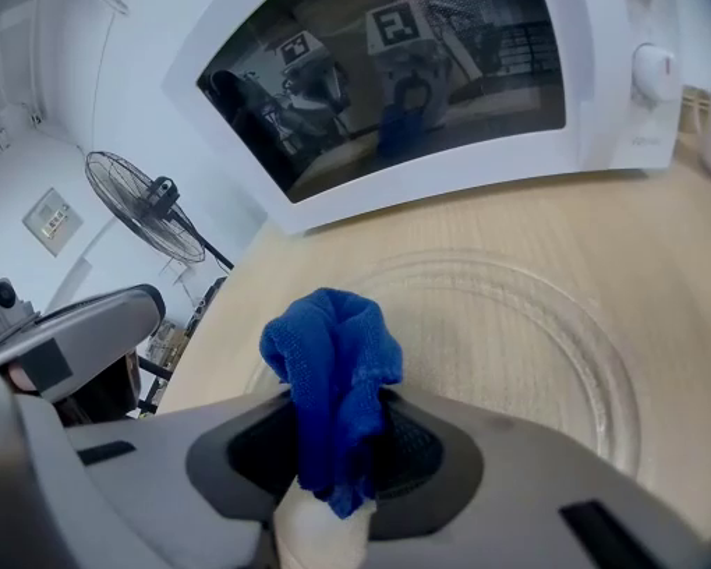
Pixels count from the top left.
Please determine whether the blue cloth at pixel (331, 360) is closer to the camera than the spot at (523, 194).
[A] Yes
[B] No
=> A
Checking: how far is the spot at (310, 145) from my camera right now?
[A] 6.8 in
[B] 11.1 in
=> A
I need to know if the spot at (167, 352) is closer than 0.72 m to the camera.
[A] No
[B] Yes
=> A
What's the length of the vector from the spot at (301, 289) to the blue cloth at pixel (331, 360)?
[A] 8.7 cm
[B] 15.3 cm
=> B
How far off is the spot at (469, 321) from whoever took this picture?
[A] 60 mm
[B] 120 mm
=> B
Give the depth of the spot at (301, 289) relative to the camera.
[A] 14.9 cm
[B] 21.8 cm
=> B
